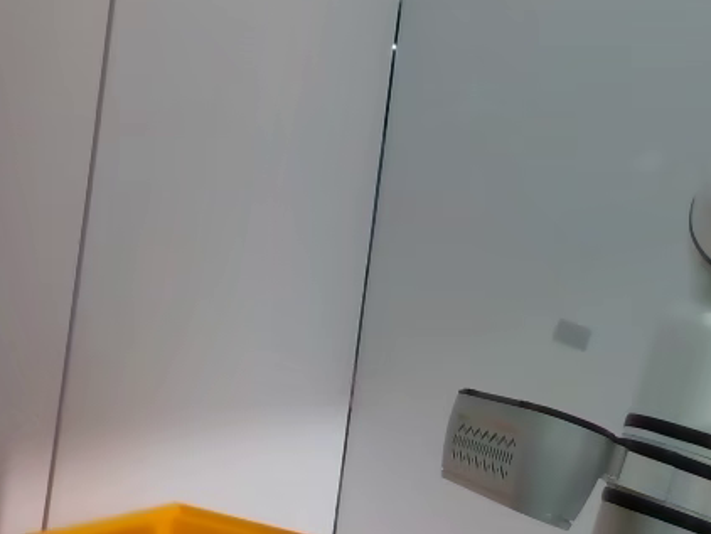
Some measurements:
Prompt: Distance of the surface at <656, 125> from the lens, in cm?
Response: 87.7cm

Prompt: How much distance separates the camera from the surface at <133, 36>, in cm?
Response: 62.1cm

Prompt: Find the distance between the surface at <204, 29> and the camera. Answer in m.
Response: 0.687m

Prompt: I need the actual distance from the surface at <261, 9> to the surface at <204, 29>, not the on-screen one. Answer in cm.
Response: 7.8cm

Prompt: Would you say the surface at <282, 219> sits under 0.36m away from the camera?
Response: no

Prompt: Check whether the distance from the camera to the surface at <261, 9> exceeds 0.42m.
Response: yes

